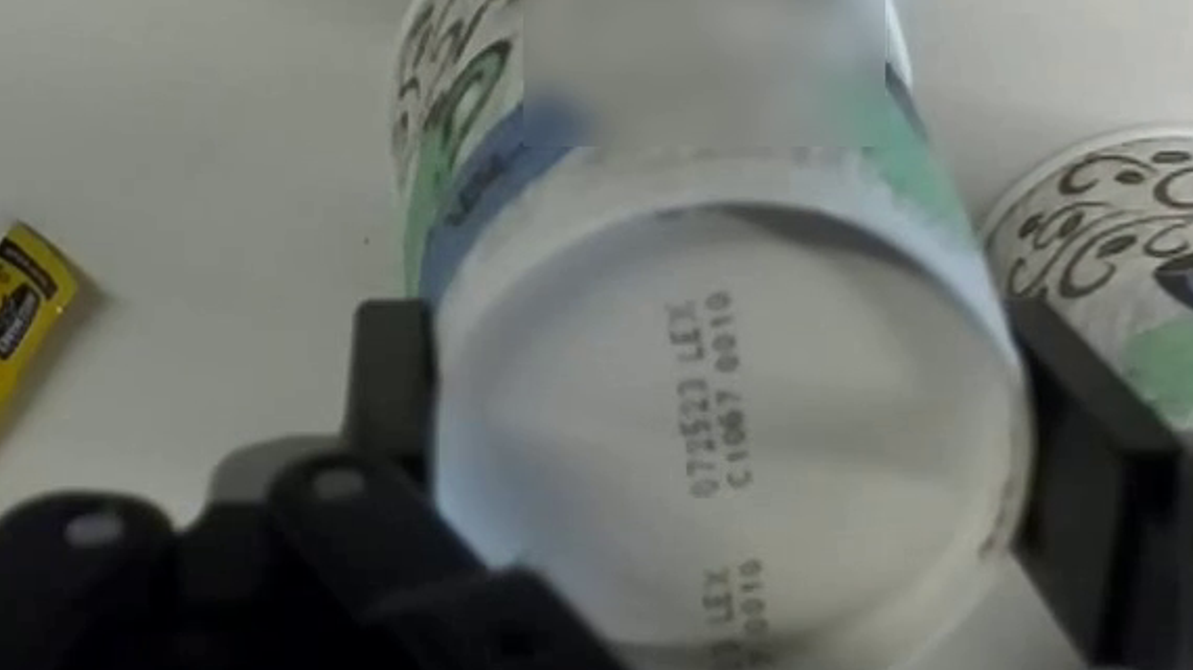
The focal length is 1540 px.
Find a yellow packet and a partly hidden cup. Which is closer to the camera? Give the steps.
Yellow packet: at (24, 292), depth ≈ 43.9 cm
Partly hidden cup: at (729, 371), depth ≈ 15.0 cm
Comparison: 15.0 < 43.9
Answer: partly hidden cup
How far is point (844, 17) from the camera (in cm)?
19.2
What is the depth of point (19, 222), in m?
0.436
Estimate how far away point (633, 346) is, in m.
0.150
